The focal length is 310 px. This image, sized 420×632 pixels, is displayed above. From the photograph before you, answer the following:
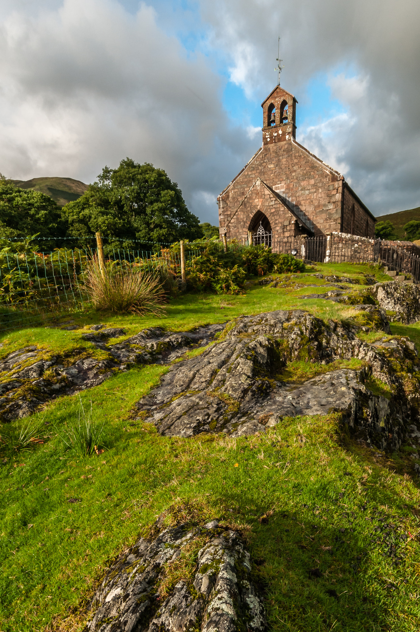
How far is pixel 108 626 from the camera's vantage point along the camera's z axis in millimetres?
1992

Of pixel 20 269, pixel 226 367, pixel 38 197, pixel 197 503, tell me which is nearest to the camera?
pixel 197 503

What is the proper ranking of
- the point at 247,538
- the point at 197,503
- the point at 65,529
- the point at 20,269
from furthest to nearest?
the point at 20,269
the point at 65,529
the point at 197,503
the point at 247,538

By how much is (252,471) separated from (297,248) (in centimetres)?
2344

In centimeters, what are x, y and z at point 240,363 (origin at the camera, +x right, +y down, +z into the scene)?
(56, 87, 567)

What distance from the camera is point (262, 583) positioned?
6.57ft

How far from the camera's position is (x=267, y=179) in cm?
3028

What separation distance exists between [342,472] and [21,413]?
18.1 ft

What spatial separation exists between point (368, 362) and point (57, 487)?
5.50 meters

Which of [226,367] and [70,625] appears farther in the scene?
[226,367]

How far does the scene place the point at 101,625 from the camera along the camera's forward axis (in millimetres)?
2061

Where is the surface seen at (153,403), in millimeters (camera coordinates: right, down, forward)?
(-1079, 1691, 5879)

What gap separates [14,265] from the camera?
11.4m

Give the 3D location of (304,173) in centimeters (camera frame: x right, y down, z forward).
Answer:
(868, -1311, 2811)

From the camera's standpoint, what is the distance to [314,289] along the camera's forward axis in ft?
48.1

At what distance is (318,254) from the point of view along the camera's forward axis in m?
25.6

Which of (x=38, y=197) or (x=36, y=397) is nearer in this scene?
(x=36, y=397)

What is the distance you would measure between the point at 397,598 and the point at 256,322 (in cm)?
581

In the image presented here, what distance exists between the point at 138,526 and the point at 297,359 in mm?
4217

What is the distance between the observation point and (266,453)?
3.76 metres

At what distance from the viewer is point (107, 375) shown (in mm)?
7148

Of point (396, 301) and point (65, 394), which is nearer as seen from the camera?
point (65, 394)

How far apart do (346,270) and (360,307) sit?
13.9m
